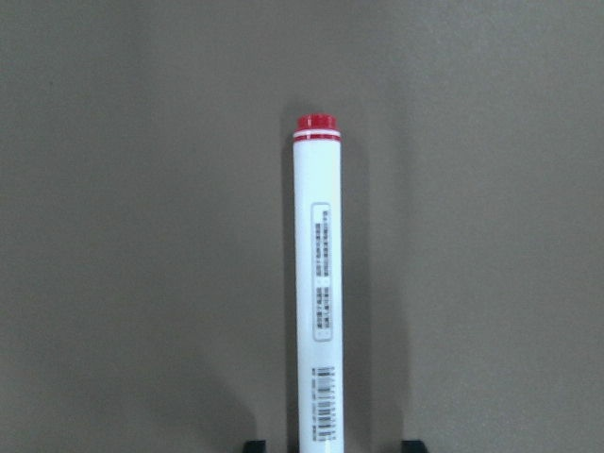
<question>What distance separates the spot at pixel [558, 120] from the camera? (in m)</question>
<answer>Around 0.154 meters</answer>
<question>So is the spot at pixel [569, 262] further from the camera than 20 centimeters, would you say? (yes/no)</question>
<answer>No</answer>
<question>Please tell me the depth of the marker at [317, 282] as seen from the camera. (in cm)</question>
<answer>Around 14.0 centimeters</answer>
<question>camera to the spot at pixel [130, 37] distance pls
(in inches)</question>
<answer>Around 5.9 inches</answer>
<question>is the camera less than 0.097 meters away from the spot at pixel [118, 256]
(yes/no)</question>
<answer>No</answer>
